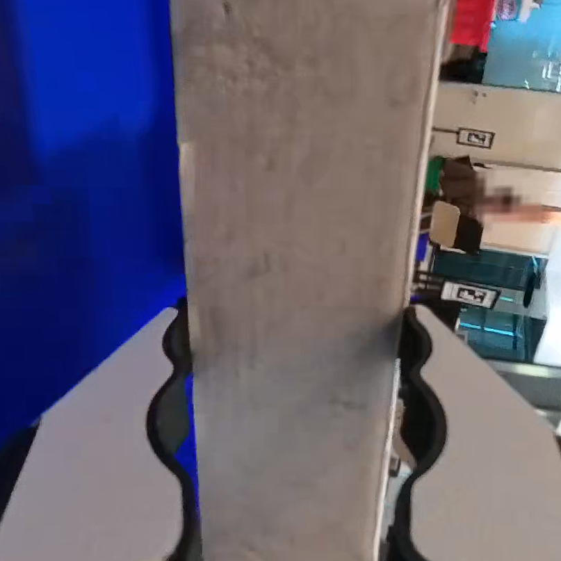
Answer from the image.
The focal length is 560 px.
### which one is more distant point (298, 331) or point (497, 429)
point (298, 331)

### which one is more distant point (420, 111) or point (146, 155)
point (146, 155)

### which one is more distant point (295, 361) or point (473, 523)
point (295, 361)

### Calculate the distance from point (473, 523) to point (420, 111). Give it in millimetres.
82

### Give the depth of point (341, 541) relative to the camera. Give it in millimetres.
149

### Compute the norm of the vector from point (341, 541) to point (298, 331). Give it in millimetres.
65

